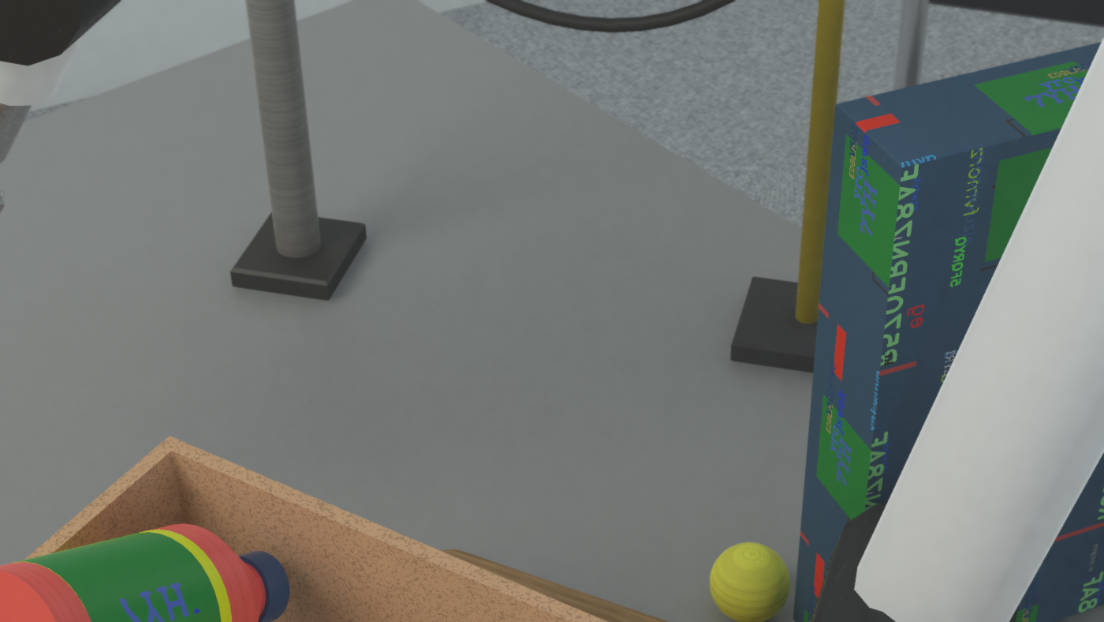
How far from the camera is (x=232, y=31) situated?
128.66 inches

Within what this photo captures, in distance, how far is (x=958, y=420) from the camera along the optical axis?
2.268ft

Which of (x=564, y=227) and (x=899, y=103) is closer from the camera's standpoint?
(x=899, y=103)

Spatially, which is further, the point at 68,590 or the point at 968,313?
the point at 968,313

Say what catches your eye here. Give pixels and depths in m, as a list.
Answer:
- ball (749, 582): 0.926 m

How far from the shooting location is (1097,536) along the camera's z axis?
3.012 feet

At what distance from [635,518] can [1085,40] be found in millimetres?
2530

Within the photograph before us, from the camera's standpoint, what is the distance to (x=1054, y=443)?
0.673 meters

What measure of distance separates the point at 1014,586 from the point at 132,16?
8.731ft

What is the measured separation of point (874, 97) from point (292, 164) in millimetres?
473

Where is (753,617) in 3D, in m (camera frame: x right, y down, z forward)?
(0.099, 0.150, 0.933)

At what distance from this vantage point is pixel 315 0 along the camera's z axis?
130.26 inches

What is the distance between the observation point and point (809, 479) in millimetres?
888

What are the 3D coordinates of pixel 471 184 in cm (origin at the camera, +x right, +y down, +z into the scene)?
(-5.5, -8.5, 128.2)

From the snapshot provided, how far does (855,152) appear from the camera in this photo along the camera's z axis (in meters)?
0.766

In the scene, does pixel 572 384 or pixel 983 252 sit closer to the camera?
pixel 983 252

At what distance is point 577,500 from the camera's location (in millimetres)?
1026

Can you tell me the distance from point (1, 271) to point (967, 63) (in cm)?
233.9
